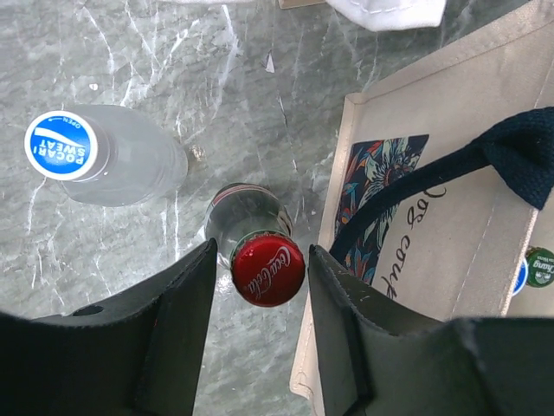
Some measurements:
Query: I want to know how far the green cap at (539, 257) is from the camera. Use mm. Roughly is fine.
Result: 228 millimeters
Query: Set the gripper width for the red cap at (268, 268): how wide is it? Use mm. Roughly is fine.
Result: 27 millimeters
Query: Does the blue-white cap at (61, 139) measure less than 12 millimeters from side to side? Reply YES or NO.
Result: NO
